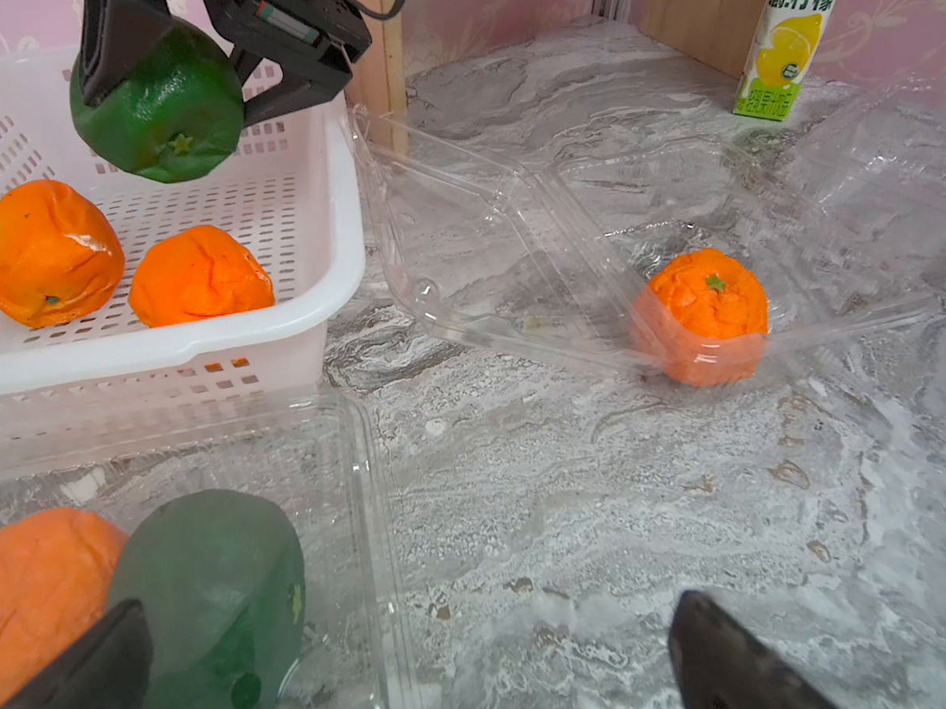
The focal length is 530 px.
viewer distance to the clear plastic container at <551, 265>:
36 cm.
